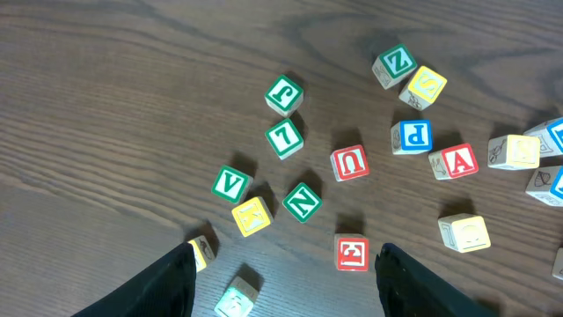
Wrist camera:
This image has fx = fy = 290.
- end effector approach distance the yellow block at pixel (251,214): 6 inches
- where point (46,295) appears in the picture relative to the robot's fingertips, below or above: below
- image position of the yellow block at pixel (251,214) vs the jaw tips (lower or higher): higher
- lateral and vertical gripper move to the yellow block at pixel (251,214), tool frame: left by 1 inch, down by 4 inches
